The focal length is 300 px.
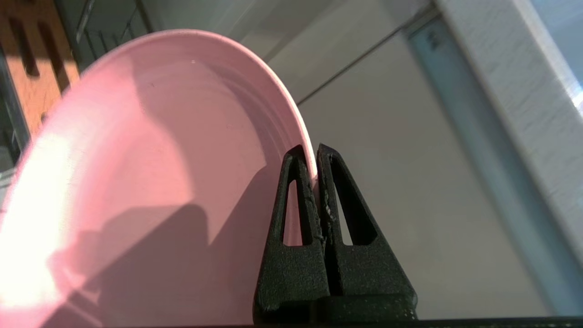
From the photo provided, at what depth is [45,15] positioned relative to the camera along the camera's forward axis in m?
0.292

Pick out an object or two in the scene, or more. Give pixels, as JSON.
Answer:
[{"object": "slotted wooden bar", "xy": [31, 68]}, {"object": "large pink plate", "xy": [150, 182]}]
